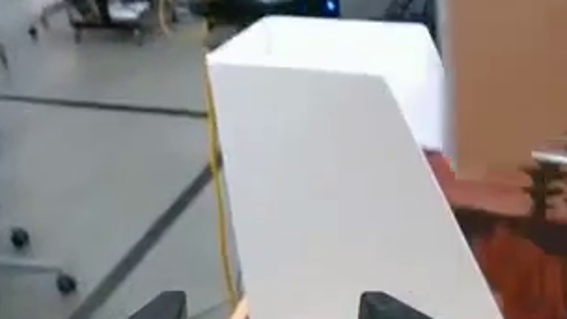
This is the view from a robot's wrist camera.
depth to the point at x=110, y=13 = 4.3 meters
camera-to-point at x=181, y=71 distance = 3.7 meters
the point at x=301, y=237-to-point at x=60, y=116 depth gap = 2.8 meters
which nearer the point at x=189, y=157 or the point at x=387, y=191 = the point at x=387, y=191
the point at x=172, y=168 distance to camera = 2.7 meters
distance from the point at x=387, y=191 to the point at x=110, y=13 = 4.3 meters
